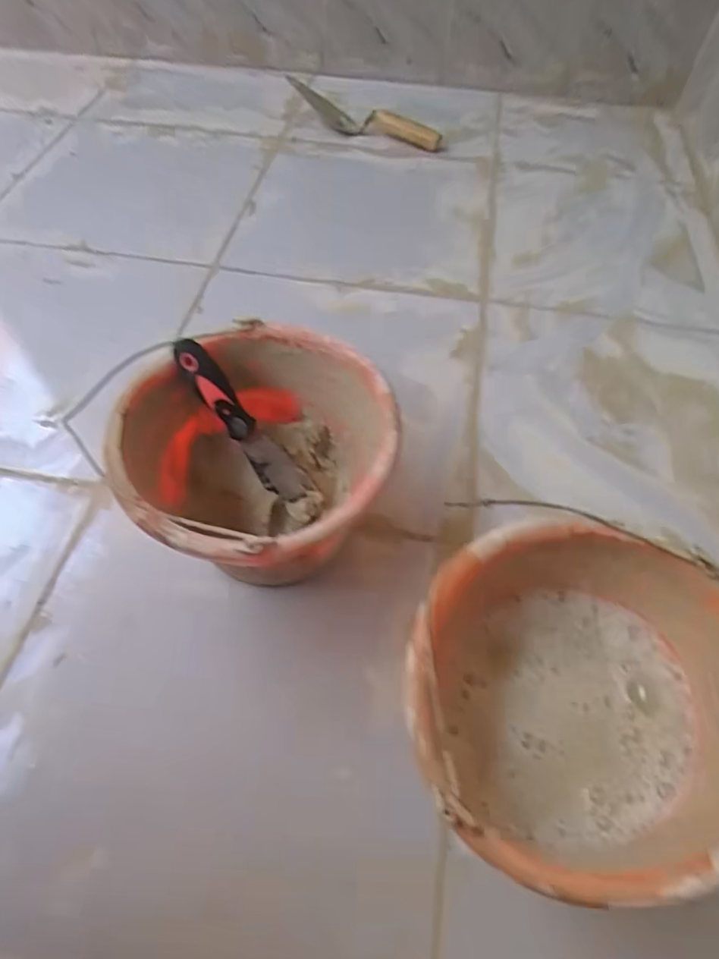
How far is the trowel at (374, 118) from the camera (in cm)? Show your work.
Edges: (290, 84), (443, 140)
Real size ≈ 31.6 cm
Size in the image = sqrt((443 - 290)^2 + (140 - 84)^2) = 163 px
Focal length ≈ 580 px
Depth = focal length * real size / size in the image = 580 * 31.6 / 163 = 112.4 cm
